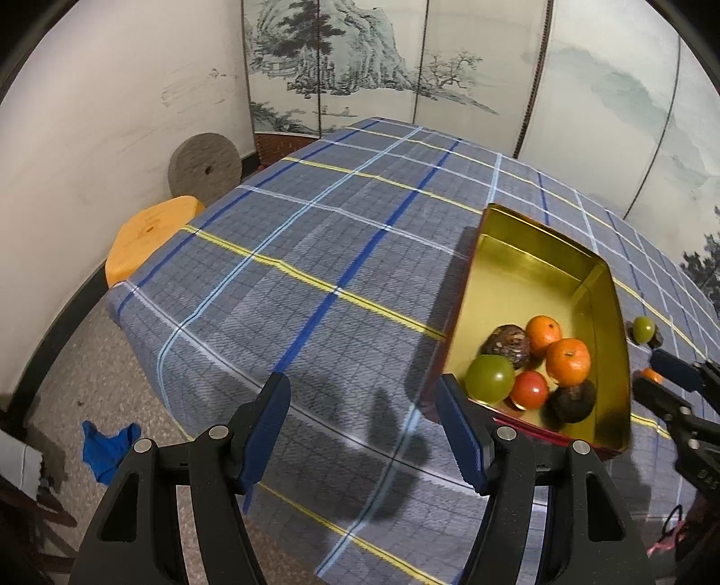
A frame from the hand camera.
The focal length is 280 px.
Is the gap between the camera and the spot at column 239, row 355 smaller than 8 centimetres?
no
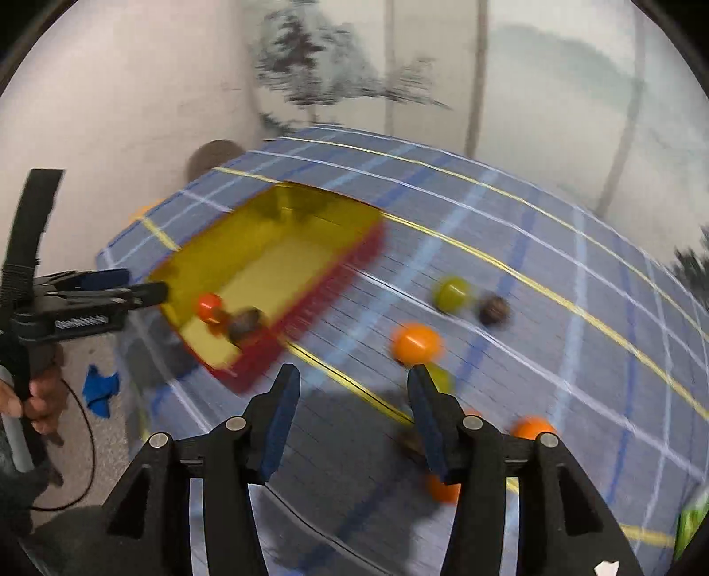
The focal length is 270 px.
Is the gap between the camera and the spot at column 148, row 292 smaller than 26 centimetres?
yes
